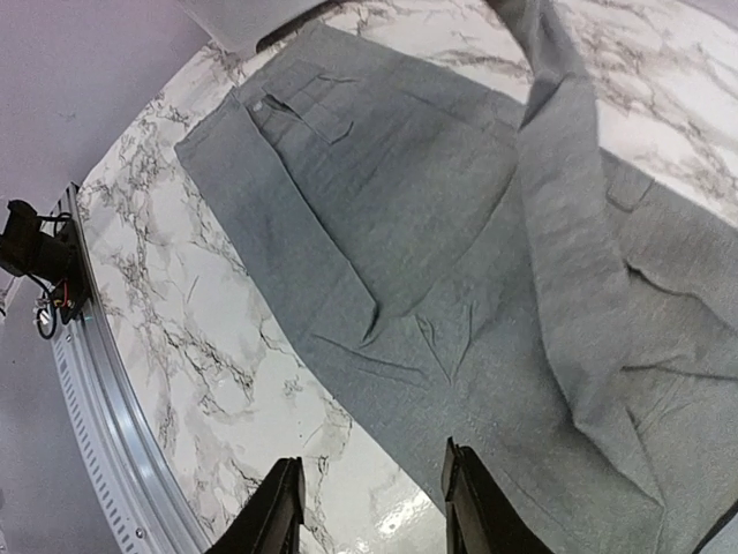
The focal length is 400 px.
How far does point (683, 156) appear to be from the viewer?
224 mm

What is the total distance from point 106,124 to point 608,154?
2.397 feet

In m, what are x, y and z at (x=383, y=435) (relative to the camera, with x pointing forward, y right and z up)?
(0.243, 0.015, -0.104)

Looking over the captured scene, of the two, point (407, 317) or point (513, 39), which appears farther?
point (513, 39)

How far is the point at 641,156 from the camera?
0.782 ft

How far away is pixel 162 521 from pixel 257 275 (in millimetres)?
244

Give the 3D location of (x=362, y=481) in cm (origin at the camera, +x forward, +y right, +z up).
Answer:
(23.7, 0.2, -13.6)

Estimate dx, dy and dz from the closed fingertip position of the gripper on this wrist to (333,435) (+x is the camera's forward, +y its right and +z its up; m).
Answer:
(0.163, -0.019, -0.058)

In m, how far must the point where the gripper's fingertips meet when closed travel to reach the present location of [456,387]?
0.155

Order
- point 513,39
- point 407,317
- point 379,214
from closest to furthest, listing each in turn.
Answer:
point 407,317, point 379,214, point 513,39

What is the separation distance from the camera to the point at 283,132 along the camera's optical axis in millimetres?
381

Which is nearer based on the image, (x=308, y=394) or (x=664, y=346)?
(x=664, y=346)

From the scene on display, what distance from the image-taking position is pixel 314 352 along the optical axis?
0.923ft

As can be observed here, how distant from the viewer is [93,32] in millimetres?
460

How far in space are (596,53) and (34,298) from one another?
844 mm

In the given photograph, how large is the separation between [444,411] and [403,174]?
0.178 m

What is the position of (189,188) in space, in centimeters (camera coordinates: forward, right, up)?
(41.7, -19.3, 9.7)

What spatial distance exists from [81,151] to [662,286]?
32.29 inches

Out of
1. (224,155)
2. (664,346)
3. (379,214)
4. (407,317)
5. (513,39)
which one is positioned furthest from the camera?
(224,155)

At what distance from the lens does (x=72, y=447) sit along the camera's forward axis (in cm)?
35.9

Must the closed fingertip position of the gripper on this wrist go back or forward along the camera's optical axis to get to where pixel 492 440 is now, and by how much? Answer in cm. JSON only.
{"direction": "forward", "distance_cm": 12.2}

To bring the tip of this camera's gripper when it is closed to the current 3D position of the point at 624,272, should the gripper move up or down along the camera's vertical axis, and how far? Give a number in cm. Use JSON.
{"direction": "up", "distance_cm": 5.3}

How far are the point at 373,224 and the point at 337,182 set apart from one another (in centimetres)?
5.7

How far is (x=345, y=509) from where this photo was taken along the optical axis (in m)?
0.233

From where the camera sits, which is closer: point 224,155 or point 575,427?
point 575,427

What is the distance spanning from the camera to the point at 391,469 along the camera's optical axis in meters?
0.233

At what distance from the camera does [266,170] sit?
0.367 metres
